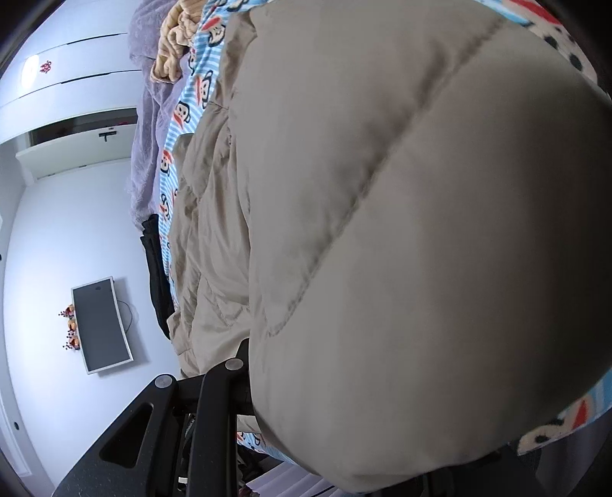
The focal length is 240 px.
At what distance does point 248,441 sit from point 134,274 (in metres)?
1.86

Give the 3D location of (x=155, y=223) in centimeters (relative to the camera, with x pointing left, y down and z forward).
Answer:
(52.4, -13.7, 73.2)

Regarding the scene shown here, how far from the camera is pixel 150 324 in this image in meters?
1.59

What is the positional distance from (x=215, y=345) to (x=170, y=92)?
72.7cm

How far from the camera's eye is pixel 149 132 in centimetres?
60.5

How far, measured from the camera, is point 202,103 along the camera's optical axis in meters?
0.33

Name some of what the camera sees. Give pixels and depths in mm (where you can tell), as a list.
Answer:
- dark screen (101, 325): 1277 mm
- jacket (420, 249)

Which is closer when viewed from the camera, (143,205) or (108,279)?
(143,205)

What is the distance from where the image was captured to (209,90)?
300mm

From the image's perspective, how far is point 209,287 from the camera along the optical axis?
0.565ft

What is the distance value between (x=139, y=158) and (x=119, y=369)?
1.52 meters

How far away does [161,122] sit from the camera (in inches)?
21.52

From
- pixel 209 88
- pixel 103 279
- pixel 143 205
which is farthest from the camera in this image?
pixel 103 279

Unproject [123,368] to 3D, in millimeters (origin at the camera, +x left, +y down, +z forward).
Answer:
(1324, 807, 1267)

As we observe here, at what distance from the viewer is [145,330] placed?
5.046ft

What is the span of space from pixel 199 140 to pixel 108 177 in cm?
288.6

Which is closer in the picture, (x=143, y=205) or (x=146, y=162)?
(x=146, y=162)

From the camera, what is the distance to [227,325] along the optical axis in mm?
168
